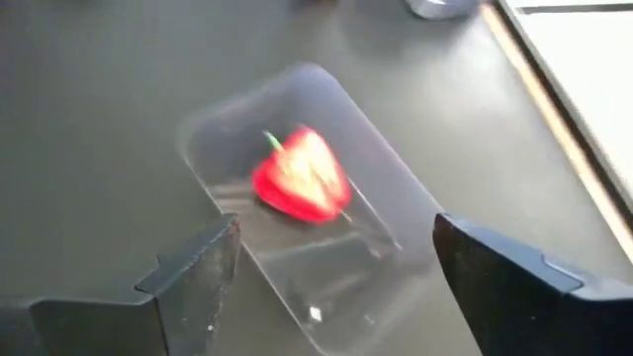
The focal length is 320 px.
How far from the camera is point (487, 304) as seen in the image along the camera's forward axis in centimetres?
8.0

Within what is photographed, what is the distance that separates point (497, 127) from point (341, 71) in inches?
8.23

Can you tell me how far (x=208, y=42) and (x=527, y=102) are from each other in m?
0.414

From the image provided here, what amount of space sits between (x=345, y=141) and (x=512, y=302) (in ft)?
0.926

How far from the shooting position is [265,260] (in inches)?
11.15

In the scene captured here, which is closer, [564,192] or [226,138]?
[226,138]

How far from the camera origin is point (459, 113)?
39.6cm

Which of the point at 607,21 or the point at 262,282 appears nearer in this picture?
the point at 262,282

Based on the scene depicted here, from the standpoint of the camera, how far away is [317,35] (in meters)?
0.392

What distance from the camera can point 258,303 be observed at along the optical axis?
0.270 m

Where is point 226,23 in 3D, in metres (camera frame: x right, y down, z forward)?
(-0.104, -0.178, 0.367)

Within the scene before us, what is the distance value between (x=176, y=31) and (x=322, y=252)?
0.929ft

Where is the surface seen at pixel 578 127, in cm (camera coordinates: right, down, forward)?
(34.3, -6.7, 41.7)

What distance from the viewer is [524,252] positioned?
0.076 metres

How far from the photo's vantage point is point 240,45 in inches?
14.16

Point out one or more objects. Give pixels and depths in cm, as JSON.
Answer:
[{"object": "pepper", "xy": [300, 178], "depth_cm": 25.2}, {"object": "tub", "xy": [385, 222], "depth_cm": 32.2}]

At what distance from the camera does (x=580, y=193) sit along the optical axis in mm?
393

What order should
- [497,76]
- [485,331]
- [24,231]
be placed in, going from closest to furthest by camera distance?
[485,331] → [24,231] → [497,76]
